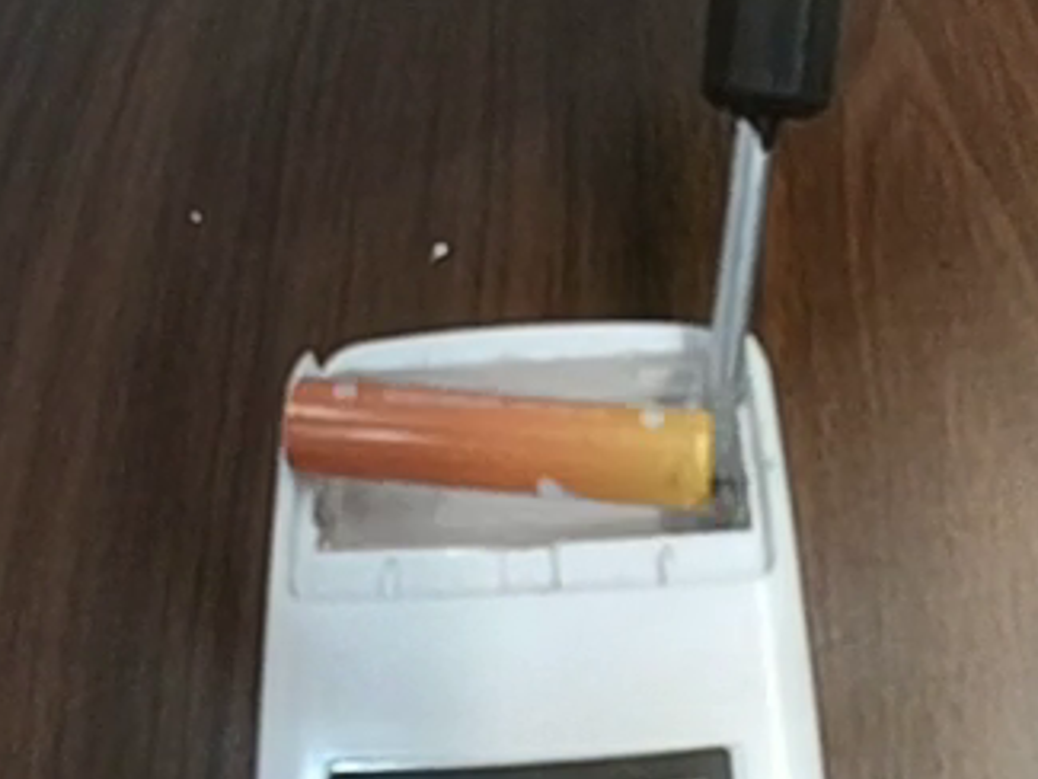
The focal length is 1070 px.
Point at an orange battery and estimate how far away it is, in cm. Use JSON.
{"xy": [352, 426], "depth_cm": 10.7}
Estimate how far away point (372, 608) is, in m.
0.101
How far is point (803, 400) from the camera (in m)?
0.128
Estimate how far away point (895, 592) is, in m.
0.113
